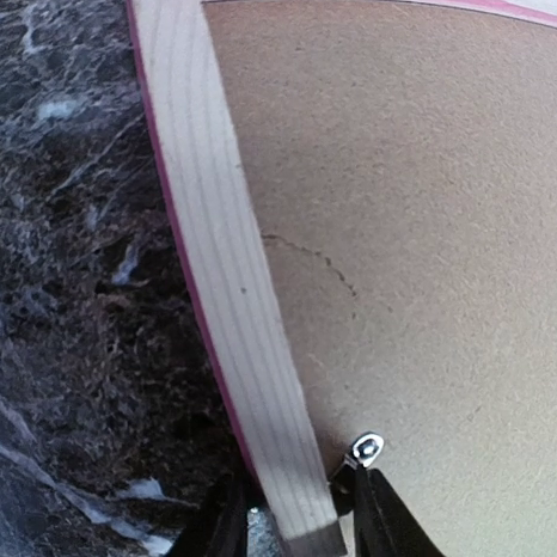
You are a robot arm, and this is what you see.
> How much lateral travel brings the tool tip in line with the brown backing board at (466, 193)? Give it in cm. No need to be exact. Format: JSON Positive means right.
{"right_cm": 5}
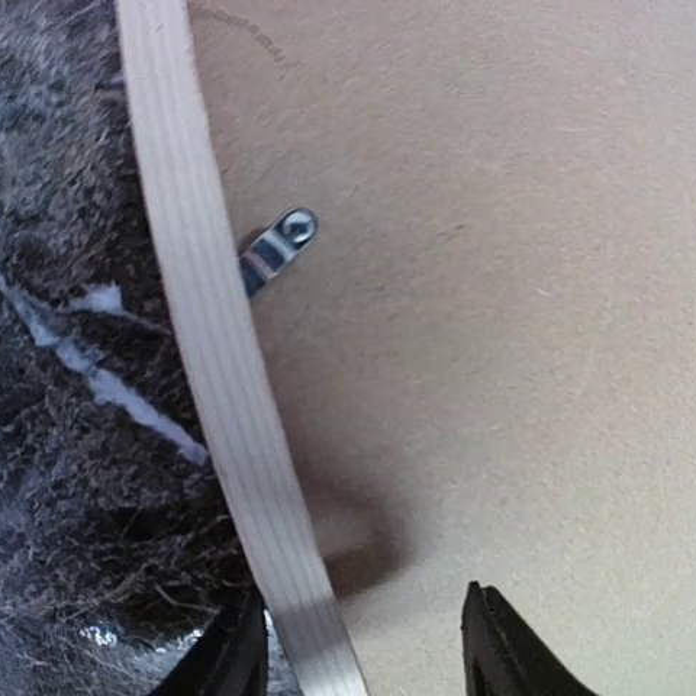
> How much lateral travel brings the tool tip in line with the small metal clip at (277, 245)? Give it in cm. No need to be exact. Format: JSON Count right as positive.
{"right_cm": -2}
